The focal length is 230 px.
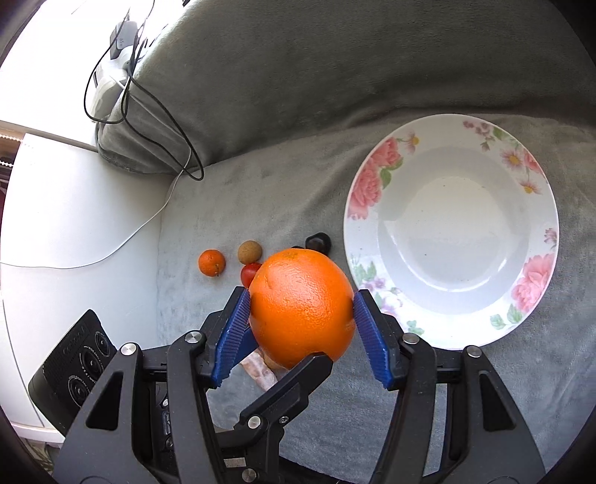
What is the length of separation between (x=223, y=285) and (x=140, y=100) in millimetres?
269

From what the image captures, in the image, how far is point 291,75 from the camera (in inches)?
7.00

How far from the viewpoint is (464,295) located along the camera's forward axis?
13.9 centimetres

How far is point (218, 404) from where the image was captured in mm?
274

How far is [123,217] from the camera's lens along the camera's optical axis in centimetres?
37.2

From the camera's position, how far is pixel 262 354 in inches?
9.07

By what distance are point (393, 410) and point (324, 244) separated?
176 millimetres

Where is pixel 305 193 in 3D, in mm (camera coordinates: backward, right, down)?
(-242, 7, -44)

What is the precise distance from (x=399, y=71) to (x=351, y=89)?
5.5 cm

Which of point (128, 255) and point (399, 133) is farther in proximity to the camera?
point (128, 255)

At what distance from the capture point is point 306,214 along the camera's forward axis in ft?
0.775

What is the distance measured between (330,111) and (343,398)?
30.5 cm

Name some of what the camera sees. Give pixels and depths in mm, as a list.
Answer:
- flowered white plate (453, 231): 156 mm

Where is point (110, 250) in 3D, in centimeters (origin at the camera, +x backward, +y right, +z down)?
(-34.6, -38.2, 3.2)

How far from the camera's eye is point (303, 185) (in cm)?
24.6

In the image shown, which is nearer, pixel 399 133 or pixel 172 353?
pixel 172 353

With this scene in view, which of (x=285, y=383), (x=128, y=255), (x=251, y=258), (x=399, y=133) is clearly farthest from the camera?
(x=128, y=255)

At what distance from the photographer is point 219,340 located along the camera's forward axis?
78 mm
